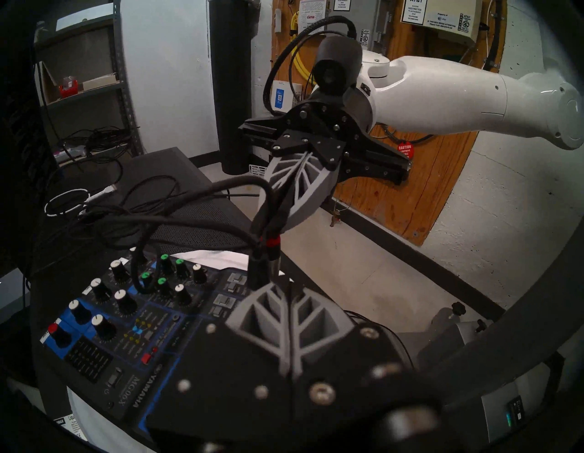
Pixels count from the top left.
1. I need to know which is nearer the camera, the small black-and-blue audio mixer at <132, 319> or the spot at <447, 347>.
The small black-and-blue audio mixer at <132, 319> is closer.
2. What's the depth to the spot at <391, 313>?
37.4 inches, roughly.
3. camera to the spot at <333, 205> distance pls
Roughly 55.6 inches from the viewpoint.
4. depth check: the spot at <498, 310> beyond the spot at <337, 200>?
no
5. Checking: how far is the spot at <181, 345> from my camera right now?
The camera is 5.6 inches from the spot at <181, 345>.
